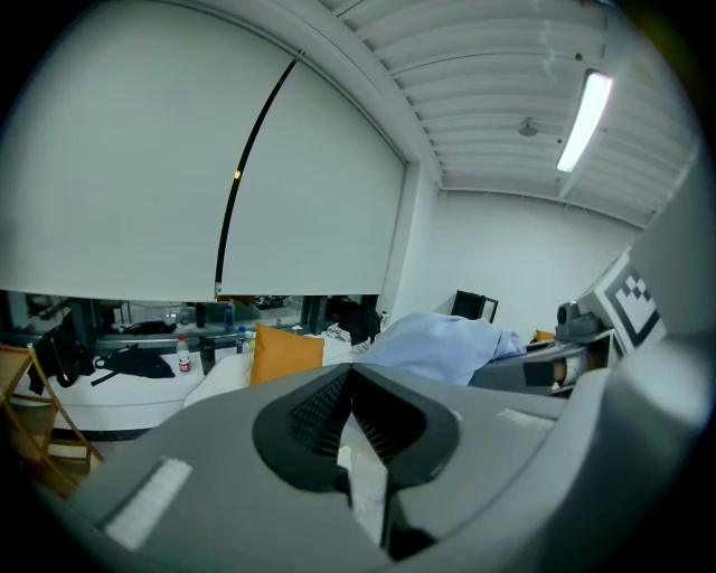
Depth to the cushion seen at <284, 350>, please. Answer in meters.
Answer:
About 0.701 m.
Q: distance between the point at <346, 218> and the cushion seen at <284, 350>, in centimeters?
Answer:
Close to 107.5 cm.
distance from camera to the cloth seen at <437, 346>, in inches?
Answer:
That's 4.9 in.
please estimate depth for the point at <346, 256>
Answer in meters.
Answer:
Depth: 1.431 m.
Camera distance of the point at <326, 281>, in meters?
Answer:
Approximately 1.320 m.
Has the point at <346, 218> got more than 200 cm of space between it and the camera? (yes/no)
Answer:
No.
